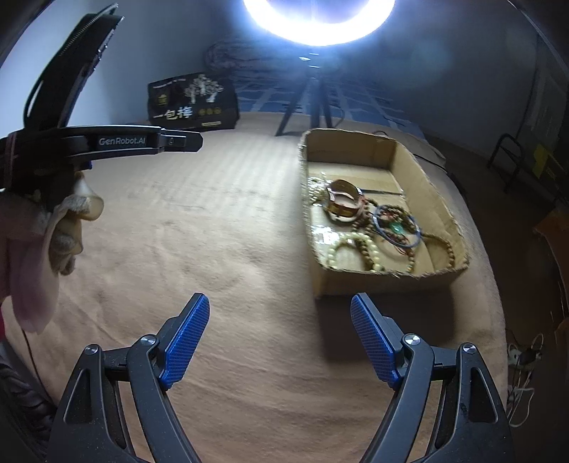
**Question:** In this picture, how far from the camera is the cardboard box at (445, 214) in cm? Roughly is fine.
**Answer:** About 21 cm.

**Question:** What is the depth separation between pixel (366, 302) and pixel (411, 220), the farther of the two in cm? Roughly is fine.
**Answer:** About 16 cm.

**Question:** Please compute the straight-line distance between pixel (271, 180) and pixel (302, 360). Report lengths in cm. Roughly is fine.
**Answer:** About 26 cm.

